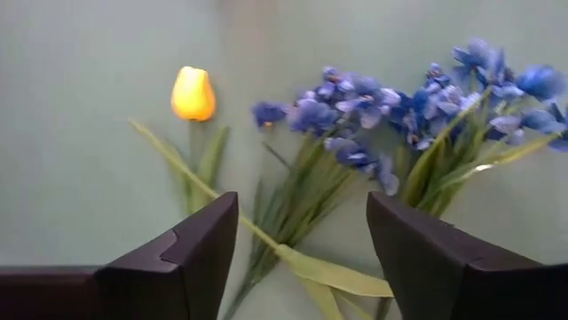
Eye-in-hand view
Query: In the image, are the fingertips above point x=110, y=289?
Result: yes
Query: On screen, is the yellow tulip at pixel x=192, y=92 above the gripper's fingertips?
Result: yes
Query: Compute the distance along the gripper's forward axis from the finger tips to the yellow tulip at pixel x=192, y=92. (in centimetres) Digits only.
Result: 14.7
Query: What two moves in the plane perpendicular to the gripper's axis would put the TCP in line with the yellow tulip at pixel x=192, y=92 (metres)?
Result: 0.086 left; 0.021 up
